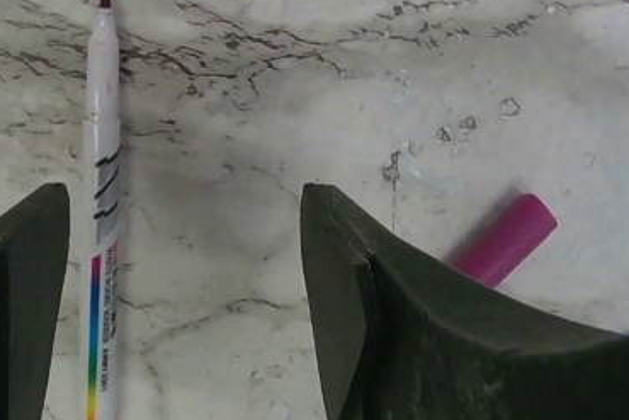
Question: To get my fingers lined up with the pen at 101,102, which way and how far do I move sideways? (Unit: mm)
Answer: left: 22

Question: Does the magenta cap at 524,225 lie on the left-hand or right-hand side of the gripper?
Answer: right

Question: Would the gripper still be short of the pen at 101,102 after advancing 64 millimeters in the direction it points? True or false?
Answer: false

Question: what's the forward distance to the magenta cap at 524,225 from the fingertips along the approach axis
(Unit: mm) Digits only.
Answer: 10

